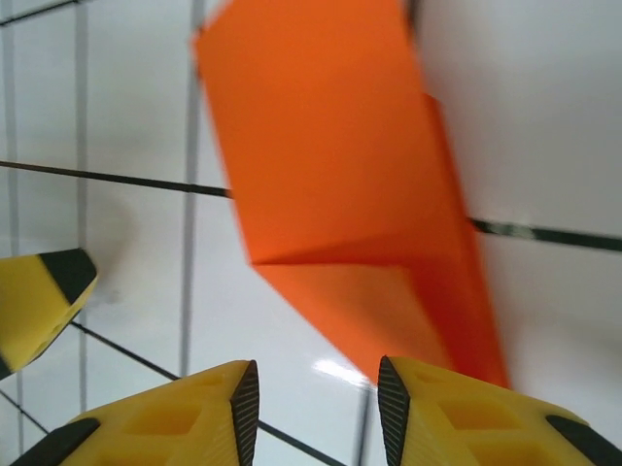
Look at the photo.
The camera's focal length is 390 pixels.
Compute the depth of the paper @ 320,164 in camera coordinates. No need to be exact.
13cm.
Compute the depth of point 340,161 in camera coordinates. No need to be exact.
13cm.
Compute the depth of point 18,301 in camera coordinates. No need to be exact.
18cm.
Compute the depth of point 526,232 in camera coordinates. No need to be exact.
11cm.
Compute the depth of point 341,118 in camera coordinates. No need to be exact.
13cm.
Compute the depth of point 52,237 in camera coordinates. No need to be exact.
26cm.
